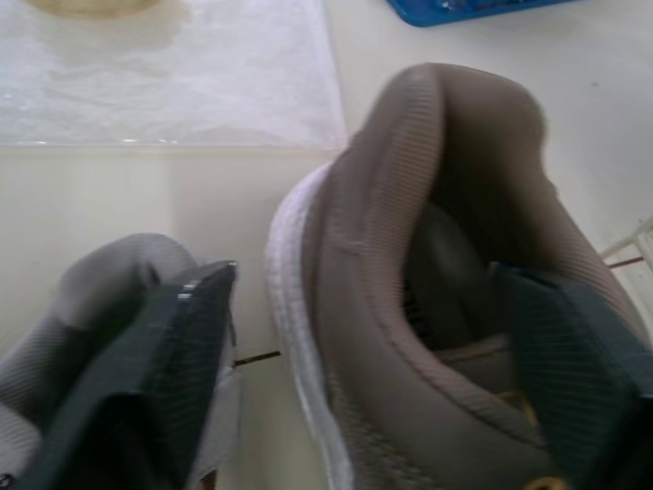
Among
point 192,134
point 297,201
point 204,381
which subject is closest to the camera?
point 204,381

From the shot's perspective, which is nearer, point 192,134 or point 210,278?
point 210,278

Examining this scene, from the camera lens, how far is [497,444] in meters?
0.075

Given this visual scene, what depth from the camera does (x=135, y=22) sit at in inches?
9.73

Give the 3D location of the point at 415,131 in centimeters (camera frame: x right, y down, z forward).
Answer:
(2.0, -2.6, 9.2)

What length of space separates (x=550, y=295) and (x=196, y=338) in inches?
2.63

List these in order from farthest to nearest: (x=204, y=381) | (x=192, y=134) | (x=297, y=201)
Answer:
(x=192, y=134)
(x=297, y=201)
(x=204, y=381)

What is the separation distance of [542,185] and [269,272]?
0.087 m

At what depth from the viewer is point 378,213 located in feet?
0.303

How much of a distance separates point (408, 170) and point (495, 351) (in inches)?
1.91

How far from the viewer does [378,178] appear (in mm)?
93

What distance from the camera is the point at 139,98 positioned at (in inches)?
8.49

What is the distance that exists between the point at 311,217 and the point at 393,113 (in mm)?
43

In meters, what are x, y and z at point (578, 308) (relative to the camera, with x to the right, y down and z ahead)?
(0.044, 0.011, 0.071)

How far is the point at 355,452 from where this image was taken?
9.8cm

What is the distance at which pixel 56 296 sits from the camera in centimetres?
11.3

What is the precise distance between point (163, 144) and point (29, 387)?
13.6cm

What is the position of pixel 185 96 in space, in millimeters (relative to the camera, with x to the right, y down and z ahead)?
(-79, -82, 221)

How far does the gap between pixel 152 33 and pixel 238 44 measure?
0.052 metres

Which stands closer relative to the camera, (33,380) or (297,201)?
(33,380)

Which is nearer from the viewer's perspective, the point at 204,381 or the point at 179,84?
the point at 204,381

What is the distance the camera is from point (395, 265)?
9.2 cm

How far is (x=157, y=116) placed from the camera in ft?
0.693
